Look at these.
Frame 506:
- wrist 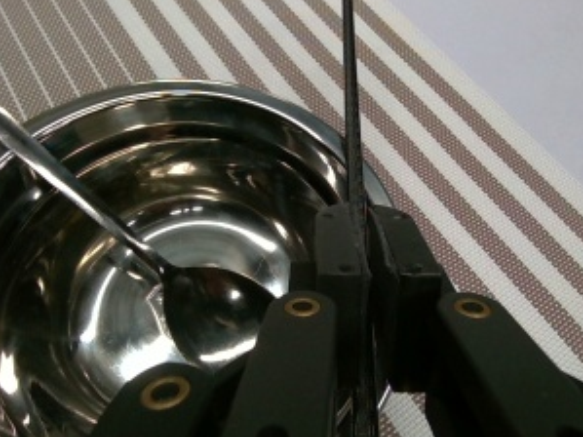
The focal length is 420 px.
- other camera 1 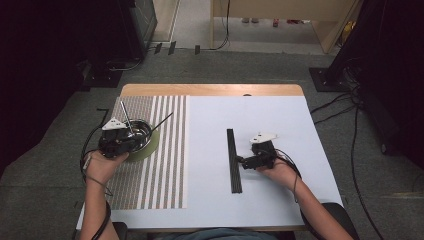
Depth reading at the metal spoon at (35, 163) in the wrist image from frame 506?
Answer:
approximately 138 mm
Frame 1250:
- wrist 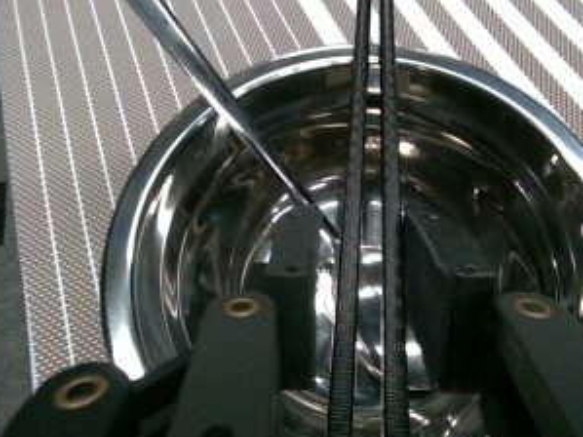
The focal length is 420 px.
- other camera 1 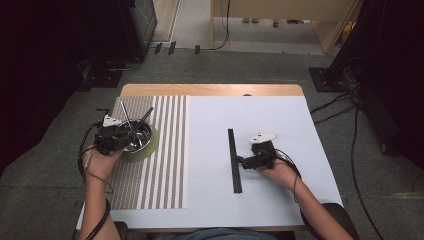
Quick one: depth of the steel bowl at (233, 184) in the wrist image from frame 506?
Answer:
approximately 171 mm
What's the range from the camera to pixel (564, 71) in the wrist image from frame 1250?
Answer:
approximately 190 mm
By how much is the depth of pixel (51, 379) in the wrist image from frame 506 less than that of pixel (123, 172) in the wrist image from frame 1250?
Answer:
49 mm
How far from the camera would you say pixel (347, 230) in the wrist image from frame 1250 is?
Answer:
approximately 88 mm
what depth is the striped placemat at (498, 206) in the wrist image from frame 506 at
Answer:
approximately 195 mm
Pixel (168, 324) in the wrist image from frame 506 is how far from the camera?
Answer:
approximately 150 mm
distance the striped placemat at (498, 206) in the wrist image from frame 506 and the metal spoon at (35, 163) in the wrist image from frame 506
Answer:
approximately 188 mm
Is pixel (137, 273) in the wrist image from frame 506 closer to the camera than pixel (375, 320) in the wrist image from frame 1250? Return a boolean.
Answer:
false
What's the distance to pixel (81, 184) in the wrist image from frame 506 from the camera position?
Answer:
approximately 144 mm
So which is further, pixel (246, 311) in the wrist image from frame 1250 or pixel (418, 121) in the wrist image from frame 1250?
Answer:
pixel (418, 121) in the wrist image from frame 1250
